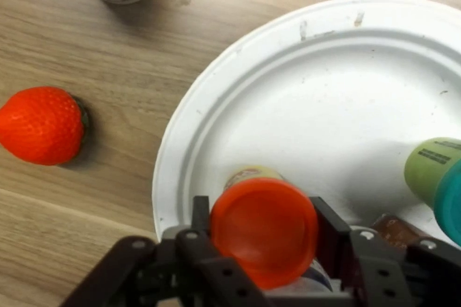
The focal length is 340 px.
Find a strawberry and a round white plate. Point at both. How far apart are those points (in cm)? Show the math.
Strawberry: pixel (37, 125), depth ≈ 17.6 cm
Round white plate: pixel (357, 78), depth ≈ 18.8 cm
Gap across the image ≈ 17.2 cm
Depth gap = 18.8 - 17.6 = 1.2 cm
Distance = √(gap across the image² + depth gap²) = √(17.2² + 1.2²) = 17.2 cm
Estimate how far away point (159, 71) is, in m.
0.20
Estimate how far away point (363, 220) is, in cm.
21.2
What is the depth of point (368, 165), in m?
0.20
